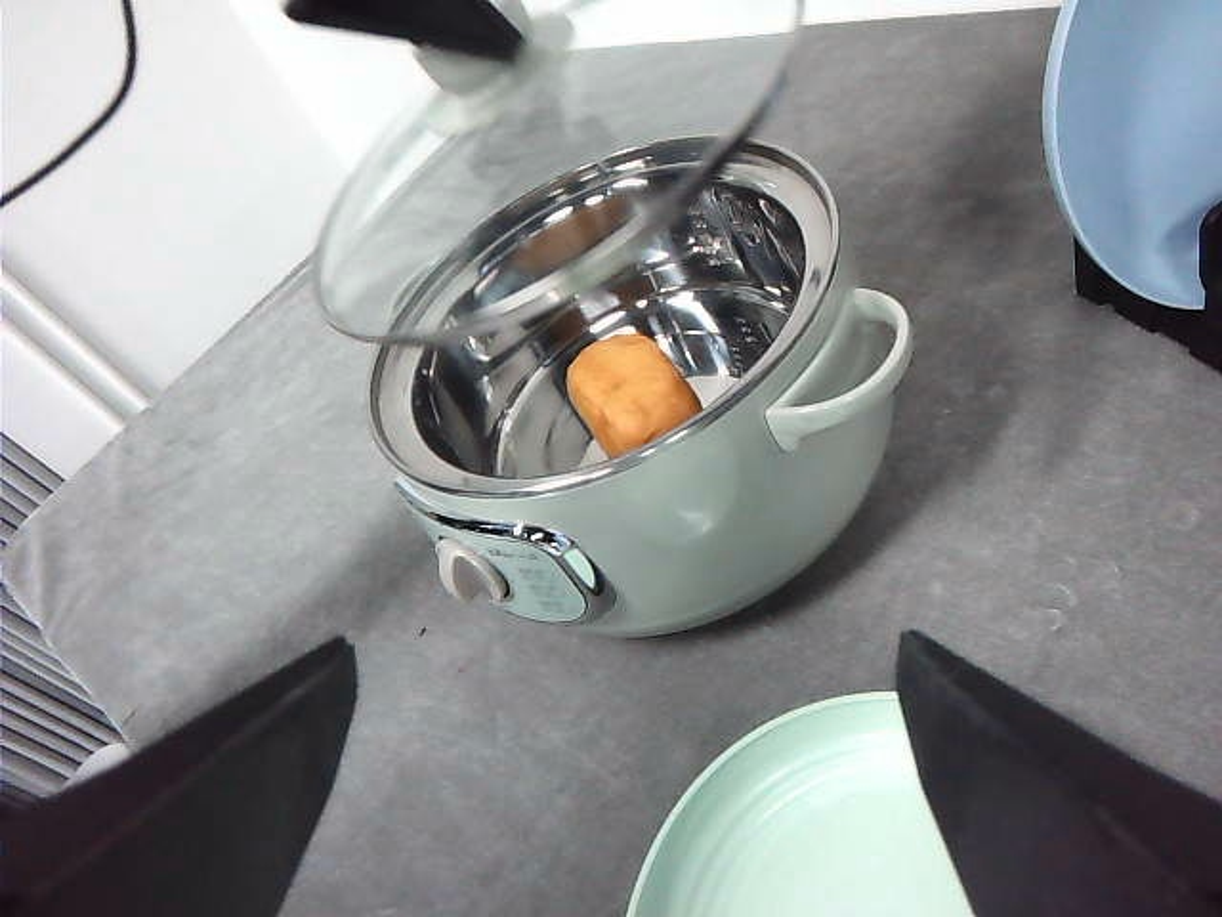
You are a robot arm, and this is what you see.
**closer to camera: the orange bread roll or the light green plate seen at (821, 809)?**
light green plate

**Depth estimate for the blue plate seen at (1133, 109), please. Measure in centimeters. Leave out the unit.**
38.3

